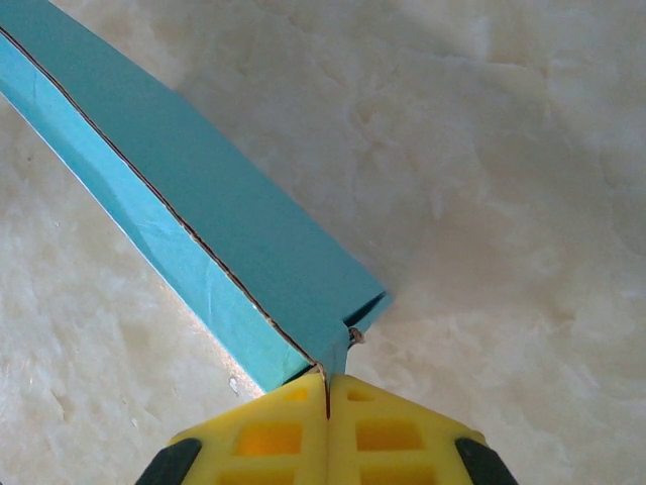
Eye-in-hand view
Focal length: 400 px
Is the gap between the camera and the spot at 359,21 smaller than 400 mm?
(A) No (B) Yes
B
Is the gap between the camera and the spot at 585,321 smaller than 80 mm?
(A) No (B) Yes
A
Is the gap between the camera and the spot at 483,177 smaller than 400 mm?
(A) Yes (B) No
A
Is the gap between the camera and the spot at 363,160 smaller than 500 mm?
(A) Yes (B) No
A
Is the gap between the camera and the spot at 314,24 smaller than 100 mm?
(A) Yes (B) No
B
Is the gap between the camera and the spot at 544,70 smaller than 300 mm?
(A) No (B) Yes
B
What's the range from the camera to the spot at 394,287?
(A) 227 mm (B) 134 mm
A
